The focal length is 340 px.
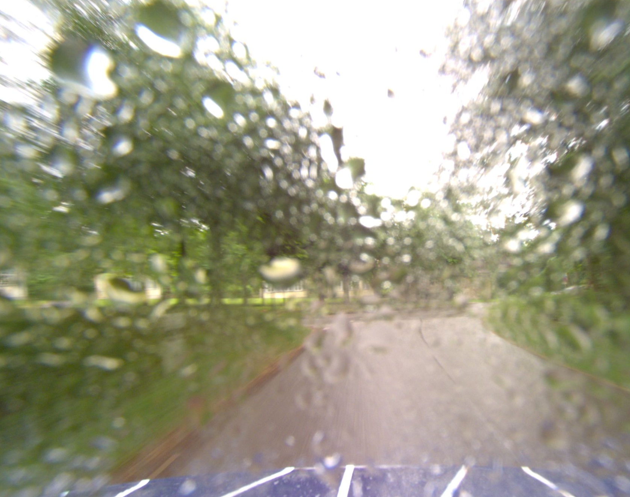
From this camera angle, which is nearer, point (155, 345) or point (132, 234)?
point (155, 345)

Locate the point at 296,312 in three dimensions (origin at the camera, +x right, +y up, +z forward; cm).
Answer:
(-138, -547, 2914)

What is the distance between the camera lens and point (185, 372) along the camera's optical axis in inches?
251

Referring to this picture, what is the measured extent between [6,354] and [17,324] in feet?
10.0

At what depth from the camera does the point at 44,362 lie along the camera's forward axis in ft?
18.2

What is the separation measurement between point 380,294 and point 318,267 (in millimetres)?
21886

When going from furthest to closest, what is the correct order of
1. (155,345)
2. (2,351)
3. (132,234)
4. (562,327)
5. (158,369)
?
(132,234)
(562,327)
(155,345)
(158,369)
(2,351)

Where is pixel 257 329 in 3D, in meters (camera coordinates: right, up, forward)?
(-1.79, -2.63, 11.04)

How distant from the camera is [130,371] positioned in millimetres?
6279

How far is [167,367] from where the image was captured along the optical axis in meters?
6.74

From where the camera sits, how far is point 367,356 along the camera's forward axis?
931 centimetres

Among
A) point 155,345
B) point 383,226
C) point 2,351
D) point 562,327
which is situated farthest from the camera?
point 383,226

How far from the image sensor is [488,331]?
45.7 ft

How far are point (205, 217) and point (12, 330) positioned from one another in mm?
7126

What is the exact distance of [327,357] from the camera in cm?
861

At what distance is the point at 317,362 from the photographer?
7.93 meters

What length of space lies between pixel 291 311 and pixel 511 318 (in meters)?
18.7

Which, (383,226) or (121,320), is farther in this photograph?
(383,226)

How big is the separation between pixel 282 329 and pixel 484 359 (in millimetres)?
7008

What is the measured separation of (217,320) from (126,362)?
4238 mm

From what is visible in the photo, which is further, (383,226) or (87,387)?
(383,226)

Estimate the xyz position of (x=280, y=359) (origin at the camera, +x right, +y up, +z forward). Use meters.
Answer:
(-0.80, -2.77, 8.40)

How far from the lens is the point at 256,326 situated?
37.3 feet
